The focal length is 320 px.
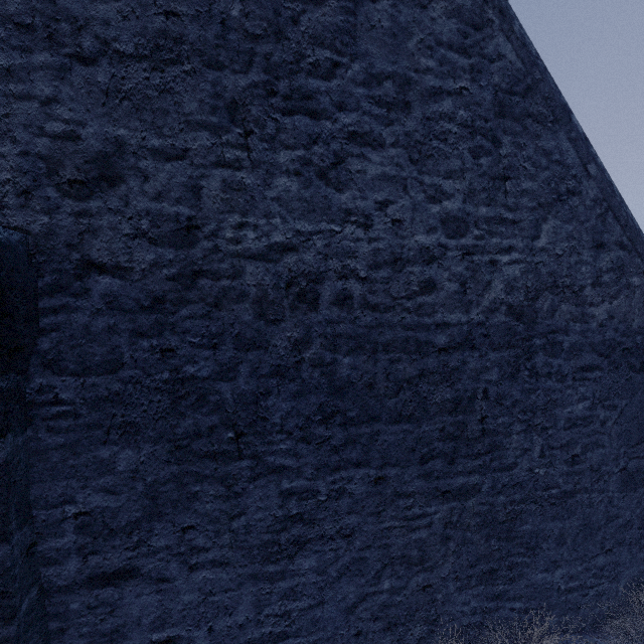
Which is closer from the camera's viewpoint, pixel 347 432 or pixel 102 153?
pixel 102 153

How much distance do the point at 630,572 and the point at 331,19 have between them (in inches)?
209

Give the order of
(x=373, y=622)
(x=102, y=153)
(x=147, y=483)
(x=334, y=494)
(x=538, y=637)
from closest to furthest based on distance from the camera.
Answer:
(x=102, y=153) → (x=147, y=483) → (x=334, y=494) → (x=373, y=622) → (x=538, y=637)

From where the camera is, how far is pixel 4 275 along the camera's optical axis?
4.88 feet

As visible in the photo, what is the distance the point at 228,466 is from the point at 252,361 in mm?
700

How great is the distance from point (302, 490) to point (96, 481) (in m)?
1.27

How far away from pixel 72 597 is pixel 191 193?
250cm

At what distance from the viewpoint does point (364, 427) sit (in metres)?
2.32

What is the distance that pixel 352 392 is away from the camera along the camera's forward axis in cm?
228

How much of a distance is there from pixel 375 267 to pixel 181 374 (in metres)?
1.44

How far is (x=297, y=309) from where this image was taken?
2.12 metres

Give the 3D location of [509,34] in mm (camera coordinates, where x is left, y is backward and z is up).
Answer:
(-1361, -2336, 2084)

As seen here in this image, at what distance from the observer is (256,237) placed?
6.56ft

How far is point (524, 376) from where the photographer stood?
2660mm

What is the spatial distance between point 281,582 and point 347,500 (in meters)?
0.71

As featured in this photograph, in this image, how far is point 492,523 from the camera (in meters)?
2.70

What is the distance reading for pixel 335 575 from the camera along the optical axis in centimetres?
236

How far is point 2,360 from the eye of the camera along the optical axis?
1.54 meters

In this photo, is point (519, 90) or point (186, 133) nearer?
point (186, 133)

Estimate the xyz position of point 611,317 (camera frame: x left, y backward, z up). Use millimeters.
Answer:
(-2550, -2838, 40)

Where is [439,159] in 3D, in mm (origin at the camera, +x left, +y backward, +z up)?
(-828, -2273, 1147)

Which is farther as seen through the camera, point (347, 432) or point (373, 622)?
point (373, 622)

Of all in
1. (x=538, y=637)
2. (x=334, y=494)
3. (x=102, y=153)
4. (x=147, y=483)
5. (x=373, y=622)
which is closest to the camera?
(x=102, y=153)
